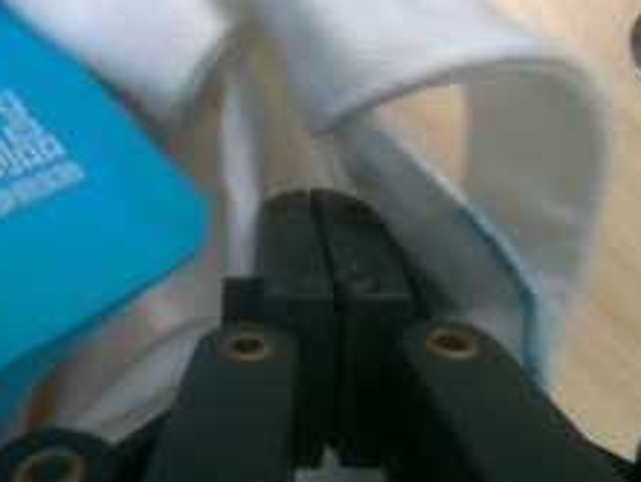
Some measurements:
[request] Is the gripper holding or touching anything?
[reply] The closed black jaws are right up against some pale fabric, but it isn't clear that they are gripping it.
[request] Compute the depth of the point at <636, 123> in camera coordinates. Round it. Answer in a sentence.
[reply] It's roughly 21 cm from the lens.
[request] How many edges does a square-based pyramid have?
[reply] Eight edges
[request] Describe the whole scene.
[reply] A black gripper with its jaws closed reaches in from the bottom of the view towards folded, pale fabric. A bright blue object with rounded corners and pale printing is on the left, and a light wood-look surface shows on the right. The picture is somewhat blurry.
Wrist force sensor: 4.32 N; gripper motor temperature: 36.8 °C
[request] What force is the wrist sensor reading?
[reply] The wrist force sensor reads 4.32 N.
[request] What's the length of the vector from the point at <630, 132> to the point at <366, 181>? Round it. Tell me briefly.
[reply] roughly 14 cm
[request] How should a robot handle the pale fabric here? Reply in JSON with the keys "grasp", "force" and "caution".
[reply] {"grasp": "open the jaws and pinch a raised fold or edge", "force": "light but firm enough to stop the cloth slipping", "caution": "lift slowly so the cloth does not snag or drag the blue object"}
